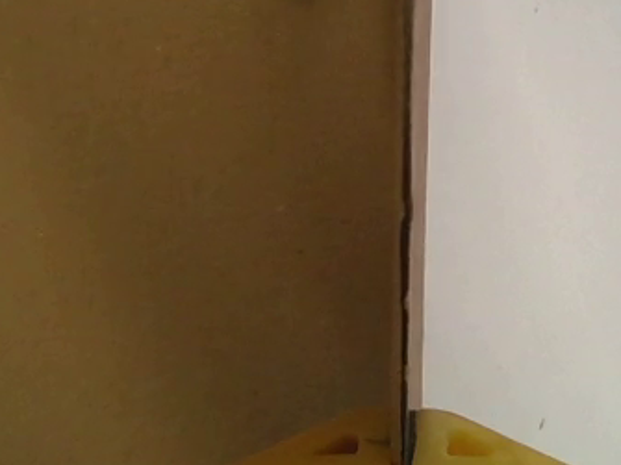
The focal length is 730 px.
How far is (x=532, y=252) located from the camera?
0.332 metres

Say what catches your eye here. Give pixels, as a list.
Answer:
- brown panel [123, 149]

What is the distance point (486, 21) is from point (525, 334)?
150 millimetres

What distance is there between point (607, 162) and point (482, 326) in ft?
0.493

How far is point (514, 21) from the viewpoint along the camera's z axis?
354 mm

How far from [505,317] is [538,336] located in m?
0.025

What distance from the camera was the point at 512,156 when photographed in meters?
0.334

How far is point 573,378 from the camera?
1.103 ft

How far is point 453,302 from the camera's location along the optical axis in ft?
0.962

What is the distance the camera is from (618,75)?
1.363 ft

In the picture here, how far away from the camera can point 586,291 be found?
355 mm

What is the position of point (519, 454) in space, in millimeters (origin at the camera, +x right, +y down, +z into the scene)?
(23, 24, 78)

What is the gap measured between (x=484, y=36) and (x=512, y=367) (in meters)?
0.156

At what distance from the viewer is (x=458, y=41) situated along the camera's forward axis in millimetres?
323

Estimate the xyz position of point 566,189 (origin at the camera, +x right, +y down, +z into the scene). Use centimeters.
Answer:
(13.1, -2.2, 35.8)
